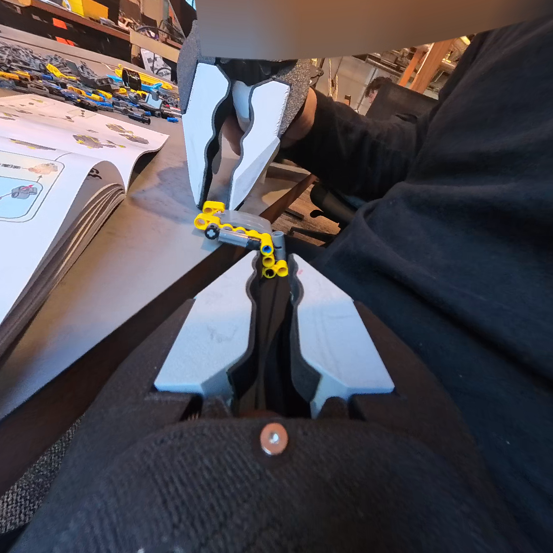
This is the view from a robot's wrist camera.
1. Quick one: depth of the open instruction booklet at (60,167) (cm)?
9.4 centimeters
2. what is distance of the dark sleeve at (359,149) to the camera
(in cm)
28.9 centimeters
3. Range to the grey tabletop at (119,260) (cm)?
10.7 centimeters
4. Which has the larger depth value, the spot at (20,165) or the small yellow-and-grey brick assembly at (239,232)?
the small yellow-and-grey brick assembly at (239,232)
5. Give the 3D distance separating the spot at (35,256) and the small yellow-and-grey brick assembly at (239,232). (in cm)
8.7 centimeters
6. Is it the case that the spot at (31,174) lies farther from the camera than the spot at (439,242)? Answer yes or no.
no
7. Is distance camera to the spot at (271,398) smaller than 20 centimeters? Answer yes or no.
yes
